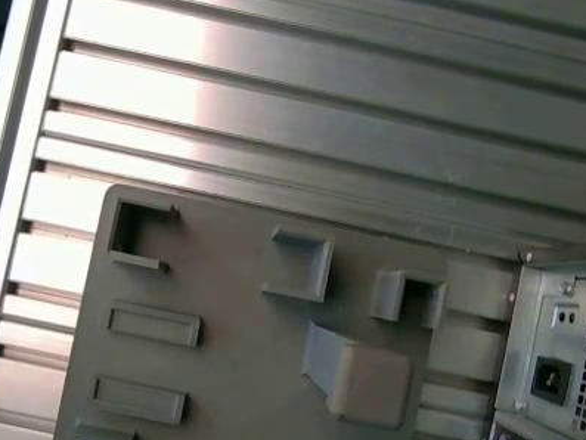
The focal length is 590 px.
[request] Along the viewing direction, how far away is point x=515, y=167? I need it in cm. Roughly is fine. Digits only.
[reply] 39
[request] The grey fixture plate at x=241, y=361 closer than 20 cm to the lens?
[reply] nope
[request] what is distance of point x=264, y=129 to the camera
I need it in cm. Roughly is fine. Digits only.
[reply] 38
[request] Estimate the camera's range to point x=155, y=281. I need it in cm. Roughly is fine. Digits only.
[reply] 35
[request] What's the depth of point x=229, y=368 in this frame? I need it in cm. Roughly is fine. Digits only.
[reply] 35
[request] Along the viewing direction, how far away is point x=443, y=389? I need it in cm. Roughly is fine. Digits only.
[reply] 37
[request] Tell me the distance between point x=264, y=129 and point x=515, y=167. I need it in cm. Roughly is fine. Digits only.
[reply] 16
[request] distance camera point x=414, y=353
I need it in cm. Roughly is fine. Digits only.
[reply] 37
